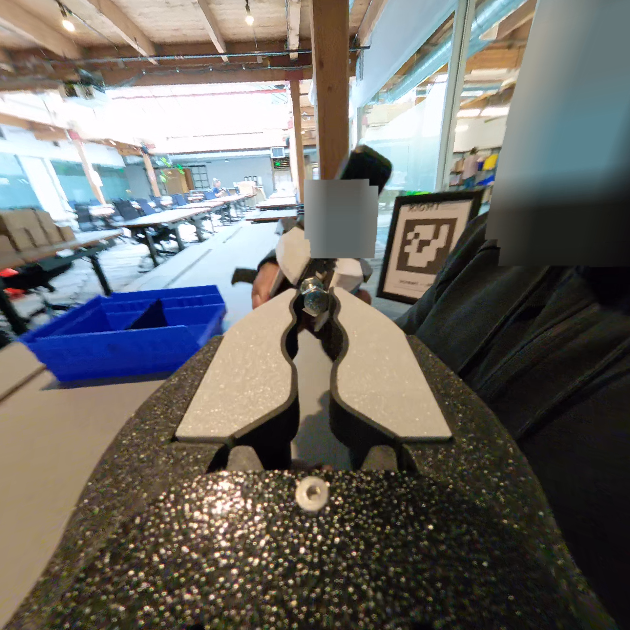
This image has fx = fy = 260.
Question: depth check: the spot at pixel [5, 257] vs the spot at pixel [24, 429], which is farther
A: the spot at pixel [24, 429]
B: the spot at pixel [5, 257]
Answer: B

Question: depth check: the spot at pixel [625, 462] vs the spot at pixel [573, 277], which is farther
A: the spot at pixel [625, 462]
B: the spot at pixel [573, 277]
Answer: B

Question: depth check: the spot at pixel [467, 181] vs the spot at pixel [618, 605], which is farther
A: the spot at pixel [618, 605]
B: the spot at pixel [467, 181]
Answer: B

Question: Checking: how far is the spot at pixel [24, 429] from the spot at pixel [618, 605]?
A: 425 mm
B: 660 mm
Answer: B

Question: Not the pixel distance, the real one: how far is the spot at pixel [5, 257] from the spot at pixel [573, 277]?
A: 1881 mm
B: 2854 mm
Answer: B

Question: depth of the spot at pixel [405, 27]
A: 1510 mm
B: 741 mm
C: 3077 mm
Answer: C

